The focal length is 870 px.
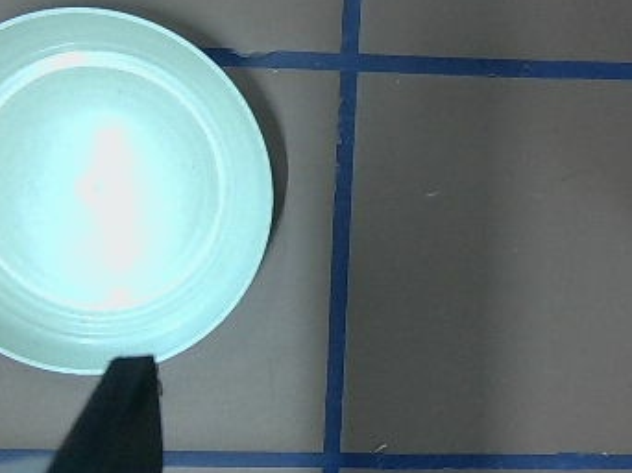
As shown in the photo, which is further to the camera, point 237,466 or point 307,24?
point 237,466

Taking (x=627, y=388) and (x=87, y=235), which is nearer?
(x=87, y=235)

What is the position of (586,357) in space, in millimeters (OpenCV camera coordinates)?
(161, 72, 513)

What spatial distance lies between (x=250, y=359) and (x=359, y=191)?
117 mm

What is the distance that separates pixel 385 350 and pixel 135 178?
0.173m

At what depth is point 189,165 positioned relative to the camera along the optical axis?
474 millimetres

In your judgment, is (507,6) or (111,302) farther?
(111,302)

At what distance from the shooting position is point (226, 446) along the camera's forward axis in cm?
52.3

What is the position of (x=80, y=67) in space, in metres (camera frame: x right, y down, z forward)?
(-0.126, -0.090, 0.461)

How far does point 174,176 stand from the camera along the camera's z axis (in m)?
0.476

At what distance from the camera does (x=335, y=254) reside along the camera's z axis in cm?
49.5

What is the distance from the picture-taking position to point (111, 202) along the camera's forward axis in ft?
1.575

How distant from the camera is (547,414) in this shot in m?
0.521

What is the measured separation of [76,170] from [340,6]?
170mm

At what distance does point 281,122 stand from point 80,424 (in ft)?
1.191

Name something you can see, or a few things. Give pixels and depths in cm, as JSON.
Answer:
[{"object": "plate", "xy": [84, 187], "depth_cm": 47.8}]

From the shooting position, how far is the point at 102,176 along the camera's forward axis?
0.477 m

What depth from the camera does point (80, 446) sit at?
118 mm
